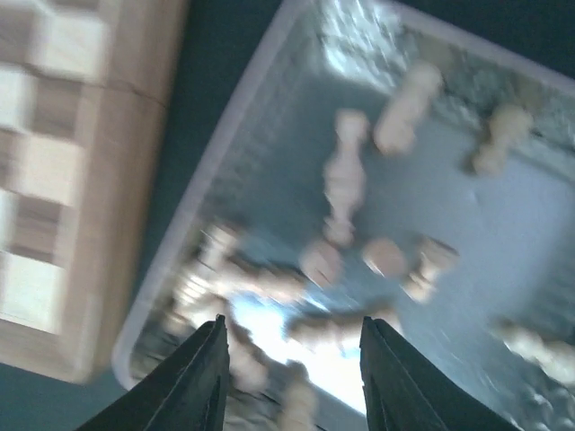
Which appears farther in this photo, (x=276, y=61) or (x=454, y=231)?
(x=454, y=231)

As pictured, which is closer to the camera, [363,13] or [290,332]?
[363,13]

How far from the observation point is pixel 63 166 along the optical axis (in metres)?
0.164

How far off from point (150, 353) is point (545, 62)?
0.222 m

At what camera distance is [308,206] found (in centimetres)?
17.2

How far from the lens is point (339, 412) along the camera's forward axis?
17.3 centimetres

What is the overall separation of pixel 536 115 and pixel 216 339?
0.147 meters

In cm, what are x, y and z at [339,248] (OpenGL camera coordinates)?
(2.7, -1.5, -17.0)

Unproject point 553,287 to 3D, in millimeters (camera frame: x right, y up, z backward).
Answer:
(123, -33, -159)

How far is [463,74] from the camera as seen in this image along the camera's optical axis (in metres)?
0.137

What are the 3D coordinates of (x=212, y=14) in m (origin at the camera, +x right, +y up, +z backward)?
(-0.037, 0.104, -0.179)

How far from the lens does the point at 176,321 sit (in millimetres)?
167

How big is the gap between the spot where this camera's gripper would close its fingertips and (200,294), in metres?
0.079

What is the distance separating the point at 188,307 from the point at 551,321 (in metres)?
0.167

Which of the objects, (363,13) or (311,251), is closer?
(363,13)

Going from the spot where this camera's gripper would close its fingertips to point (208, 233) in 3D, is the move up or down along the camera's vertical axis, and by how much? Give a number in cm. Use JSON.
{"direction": "up", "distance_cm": 2.6}

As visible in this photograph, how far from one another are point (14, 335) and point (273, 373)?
128 mm

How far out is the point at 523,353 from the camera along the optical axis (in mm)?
151

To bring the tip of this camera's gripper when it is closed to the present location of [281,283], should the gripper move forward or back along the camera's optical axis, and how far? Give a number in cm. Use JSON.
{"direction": "forward", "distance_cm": 6.7}

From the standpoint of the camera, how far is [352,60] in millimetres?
166

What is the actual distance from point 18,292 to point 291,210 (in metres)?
0.139

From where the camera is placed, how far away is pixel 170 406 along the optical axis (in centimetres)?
5.4

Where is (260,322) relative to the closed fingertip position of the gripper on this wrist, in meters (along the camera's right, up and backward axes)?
(-0.015, -0.020, -0.080)

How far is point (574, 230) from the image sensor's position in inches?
6.18

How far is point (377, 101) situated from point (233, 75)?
73mm
